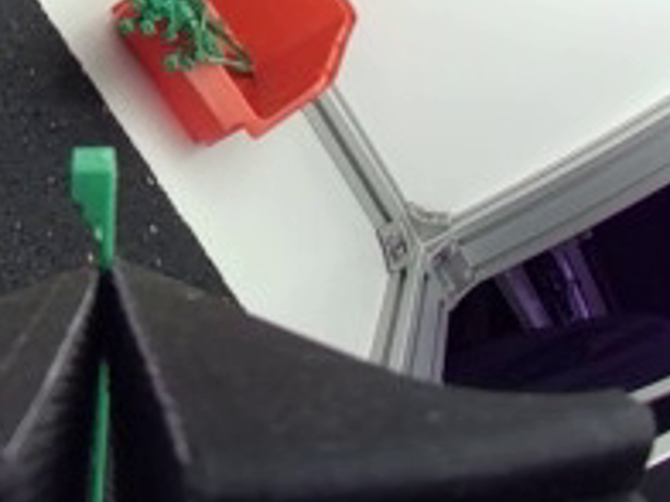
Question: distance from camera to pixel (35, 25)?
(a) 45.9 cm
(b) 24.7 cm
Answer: (a)

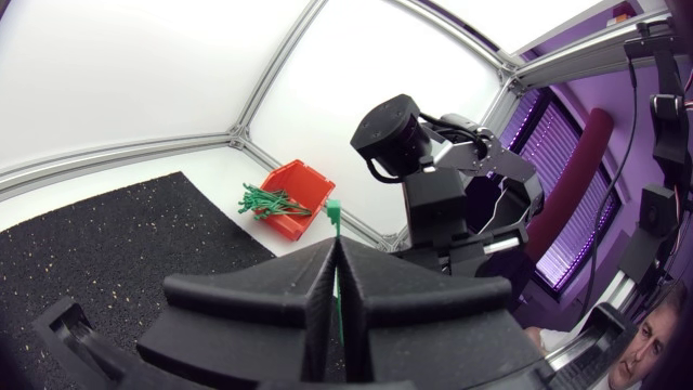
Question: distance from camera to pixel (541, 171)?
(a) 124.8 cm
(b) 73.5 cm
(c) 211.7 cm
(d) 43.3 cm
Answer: (c)

